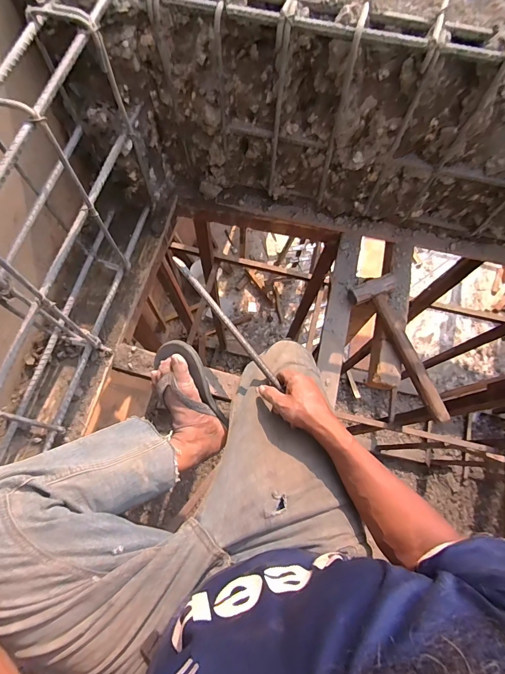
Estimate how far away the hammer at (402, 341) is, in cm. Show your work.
Edges: (376, 279), (437, 421)
True span across the view ~ 31.1 cm
Span in pixels = sqrt((437 - 376)**2 + (421 - 279)**2) = 155 px
Focal length ~ 350 px
Depth = focal length * true span / span in pixels = 350 * 31.1 / 155 = 70.2 cm
